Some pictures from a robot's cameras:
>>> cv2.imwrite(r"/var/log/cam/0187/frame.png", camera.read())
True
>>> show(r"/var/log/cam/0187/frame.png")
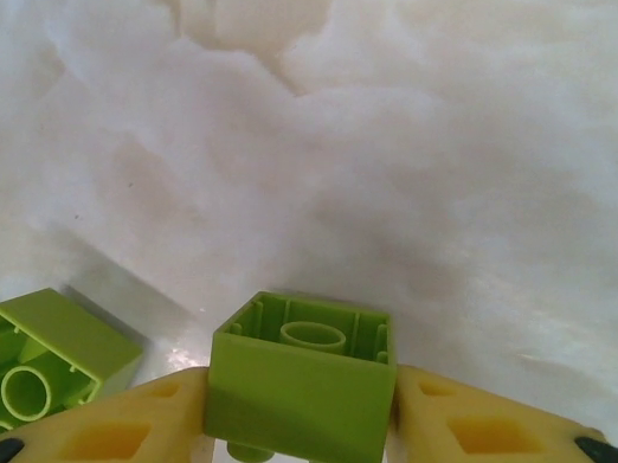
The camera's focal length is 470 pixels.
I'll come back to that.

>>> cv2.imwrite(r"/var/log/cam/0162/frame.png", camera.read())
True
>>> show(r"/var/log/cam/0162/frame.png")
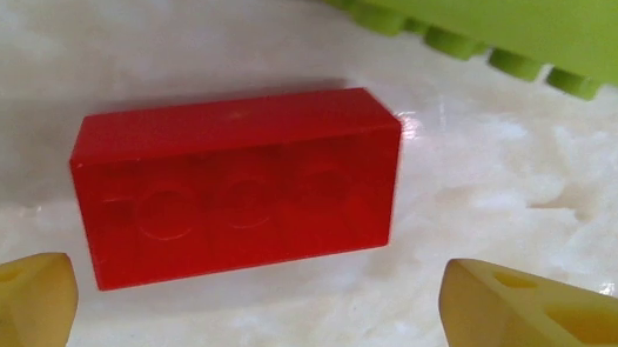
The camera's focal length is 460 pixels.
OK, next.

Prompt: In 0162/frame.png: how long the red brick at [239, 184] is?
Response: About 64 mm.

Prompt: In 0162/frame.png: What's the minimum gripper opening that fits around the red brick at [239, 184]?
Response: About 36 mm.

